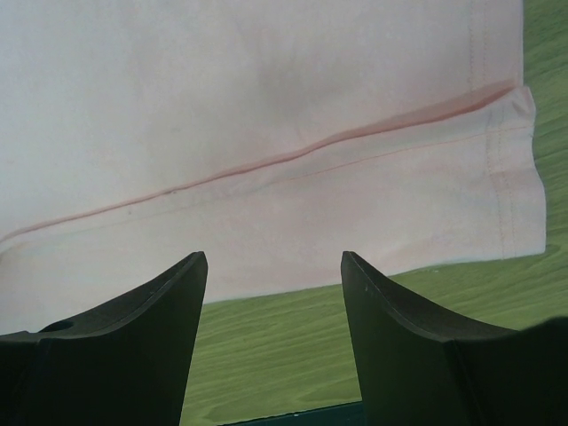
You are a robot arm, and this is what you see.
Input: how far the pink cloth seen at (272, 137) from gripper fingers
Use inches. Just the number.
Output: 4.1
